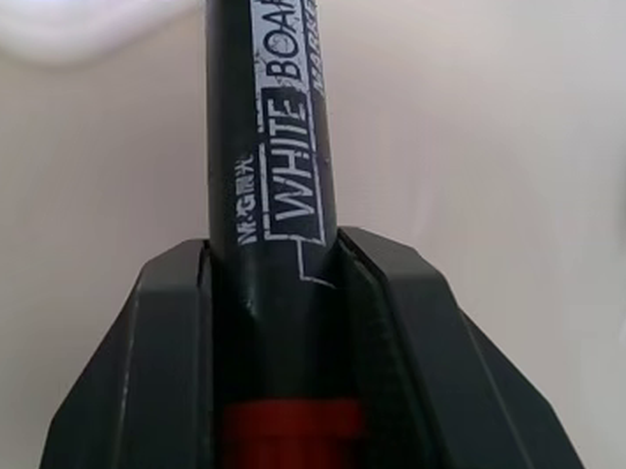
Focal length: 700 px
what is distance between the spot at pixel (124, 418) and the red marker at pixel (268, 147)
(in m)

0.043 meters

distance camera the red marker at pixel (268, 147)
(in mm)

92 millimeters

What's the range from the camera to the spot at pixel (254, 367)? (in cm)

7.9 centimeters

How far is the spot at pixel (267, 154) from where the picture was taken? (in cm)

9.1 centimeters

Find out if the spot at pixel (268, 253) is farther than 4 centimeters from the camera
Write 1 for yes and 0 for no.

1

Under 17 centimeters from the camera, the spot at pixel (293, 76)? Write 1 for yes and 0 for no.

1

